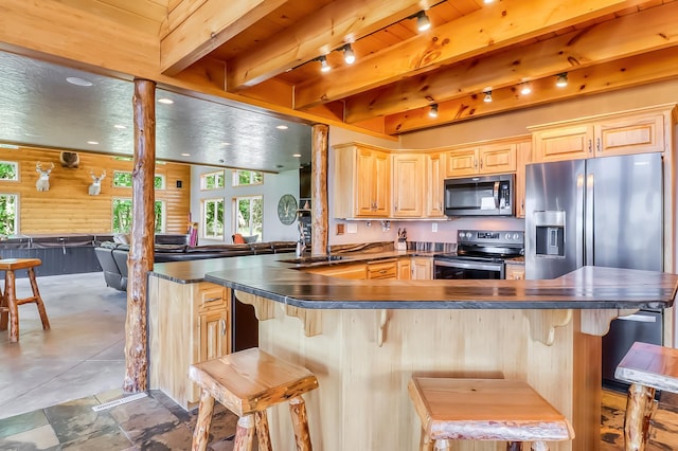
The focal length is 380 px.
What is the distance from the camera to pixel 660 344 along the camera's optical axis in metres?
2.59

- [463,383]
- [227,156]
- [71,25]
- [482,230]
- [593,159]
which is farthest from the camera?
[227,156]

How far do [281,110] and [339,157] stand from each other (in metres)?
0.83

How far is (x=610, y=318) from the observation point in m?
1.46

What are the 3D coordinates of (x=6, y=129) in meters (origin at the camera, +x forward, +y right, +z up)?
(4.61, -4.02, 1.16)

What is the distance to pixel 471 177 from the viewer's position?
4156 millimetres

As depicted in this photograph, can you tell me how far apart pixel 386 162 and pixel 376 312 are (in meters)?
3.17

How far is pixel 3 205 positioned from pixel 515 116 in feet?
38.5

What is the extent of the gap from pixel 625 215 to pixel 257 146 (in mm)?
4646

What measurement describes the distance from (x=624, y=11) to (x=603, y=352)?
7.75 feet

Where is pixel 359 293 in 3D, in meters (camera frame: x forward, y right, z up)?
(1.48, 0.08, -0.27)

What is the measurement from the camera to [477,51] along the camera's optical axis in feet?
8.06

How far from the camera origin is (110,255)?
19.6ft

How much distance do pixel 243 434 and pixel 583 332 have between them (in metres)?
1.37

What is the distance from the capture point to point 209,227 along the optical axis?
12516 mm

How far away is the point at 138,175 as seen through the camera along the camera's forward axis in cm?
281

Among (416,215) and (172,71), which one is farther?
(416,215)

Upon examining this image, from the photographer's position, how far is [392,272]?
4090mm

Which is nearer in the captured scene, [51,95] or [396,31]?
[396,31]

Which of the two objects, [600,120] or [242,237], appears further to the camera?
[242,237]

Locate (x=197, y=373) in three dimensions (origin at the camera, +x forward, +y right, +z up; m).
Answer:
(1.49, -0.55, -0.58)

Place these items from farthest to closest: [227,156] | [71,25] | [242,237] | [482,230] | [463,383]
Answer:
[242,237] → [227,156] → [482,230] → [71,25] → [463,383]

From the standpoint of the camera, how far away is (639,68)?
318 centimetres
